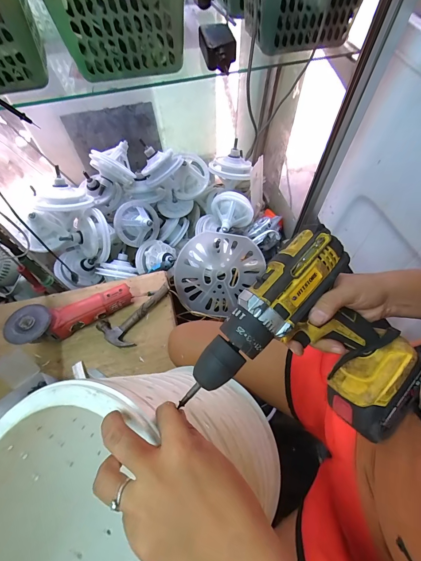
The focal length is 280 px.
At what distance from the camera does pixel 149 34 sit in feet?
1.30

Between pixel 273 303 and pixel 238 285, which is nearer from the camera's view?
pixel 273 303

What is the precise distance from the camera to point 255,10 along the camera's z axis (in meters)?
0.44

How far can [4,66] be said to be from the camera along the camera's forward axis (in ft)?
1.29

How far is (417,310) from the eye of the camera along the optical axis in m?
0.31

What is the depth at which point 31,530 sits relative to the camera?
0.38 metres

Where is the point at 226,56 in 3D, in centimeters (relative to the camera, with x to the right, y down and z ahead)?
(2.6, -35.6, 43.6)

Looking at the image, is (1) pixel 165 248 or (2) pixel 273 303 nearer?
(2) pixel 273 303

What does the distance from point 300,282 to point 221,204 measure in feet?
2.42

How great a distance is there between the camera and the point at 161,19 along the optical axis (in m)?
0.38

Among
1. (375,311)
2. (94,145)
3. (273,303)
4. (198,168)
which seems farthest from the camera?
(198,168)

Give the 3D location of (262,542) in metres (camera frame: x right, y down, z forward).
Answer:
(0.035, 0.174, 0.189)

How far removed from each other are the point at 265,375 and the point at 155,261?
0.52 metres

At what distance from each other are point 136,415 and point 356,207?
2.289ft

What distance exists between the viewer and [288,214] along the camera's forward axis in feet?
3.25

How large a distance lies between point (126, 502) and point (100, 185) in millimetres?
883

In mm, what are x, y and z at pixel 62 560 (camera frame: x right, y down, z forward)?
(-201, 382, 394)

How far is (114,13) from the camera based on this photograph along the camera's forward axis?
1.193ft

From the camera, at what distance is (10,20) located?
13.99 inches

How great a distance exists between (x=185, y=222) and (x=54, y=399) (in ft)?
2.59

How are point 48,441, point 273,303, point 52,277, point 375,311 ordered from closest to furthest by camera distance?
point 273,303
point 375,311
point 48,441
point 52,277

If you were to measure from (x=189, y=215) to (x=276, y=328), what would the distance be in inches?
32.52

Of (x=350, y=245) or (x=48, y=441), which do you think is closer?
(x=48, y=441)
